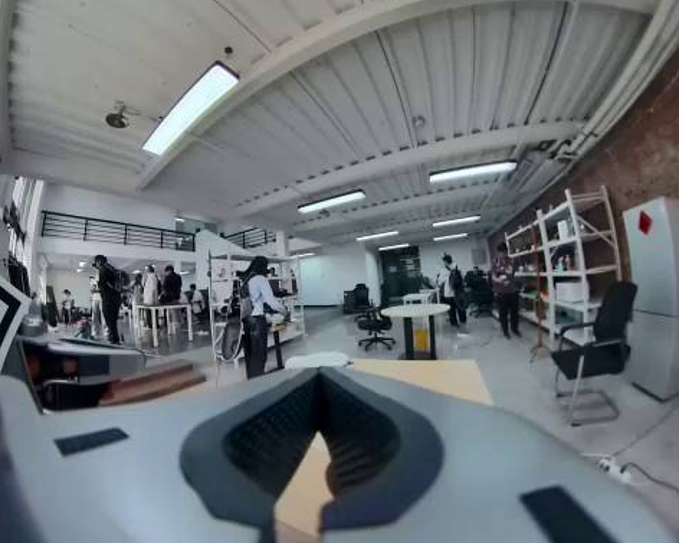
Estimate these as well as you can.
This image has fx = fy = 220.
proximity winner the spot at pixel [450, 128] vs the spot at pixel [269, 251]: the spot at pixel [450, 128]
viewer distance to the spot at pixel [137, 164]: 6.3 feet
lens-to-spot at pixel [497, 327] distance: 12.5 feet
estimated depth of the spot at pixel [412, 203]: 14.6 feet
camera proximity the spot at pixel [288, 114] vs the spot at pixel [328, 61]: the spot at pixel [328, 61]
